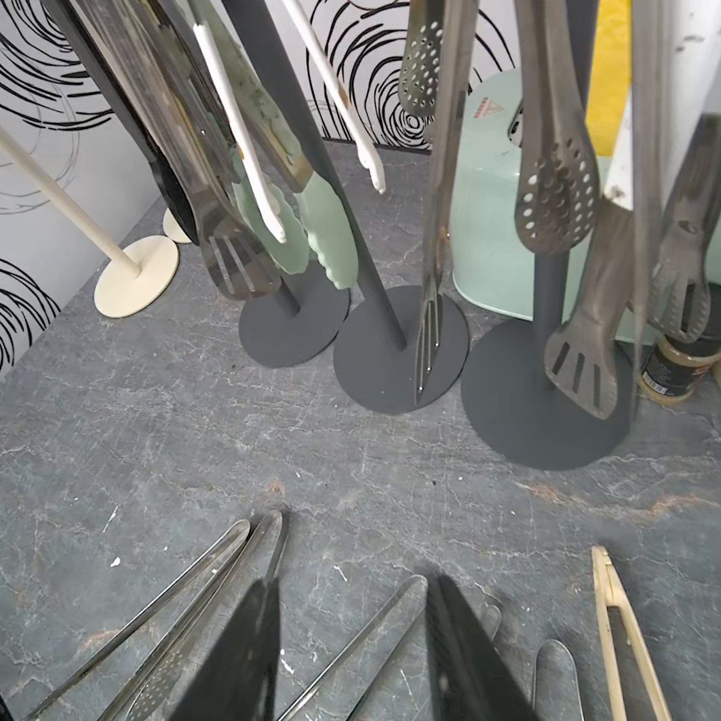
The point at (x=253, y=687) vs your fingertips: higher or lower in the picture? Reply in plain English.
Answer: In the picture, the point at (x=253, y=687) appears lower than the fingertips.
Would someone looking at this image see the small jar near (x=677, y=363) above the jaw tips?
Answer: Yes.
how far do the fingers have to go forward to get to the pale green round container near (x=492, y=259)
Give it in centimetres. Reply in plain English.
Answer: Along the tool axis, the pale green round container near (x=492, y=259) sits beyond the tool tip by 30.7cm.
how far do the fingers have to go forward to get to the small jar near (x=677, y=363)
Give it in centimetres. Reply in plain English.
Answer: Along the tool axis, the small jar near (x=677, y=363) sits beyond the tool tip by 21.4cm.
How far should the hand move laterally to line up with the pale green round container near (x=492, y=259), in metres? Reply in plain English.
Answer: To be in line with the pale green round container near (x=492, y=259), the fingertips should slide 0.116m right.
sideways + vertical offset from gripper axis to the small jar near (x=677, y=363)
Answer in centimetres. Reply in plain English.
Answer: The alignment correction needed for the small jar near (x=677, y=363) in the tool frame is 22.5cm right and 6.6cm down.
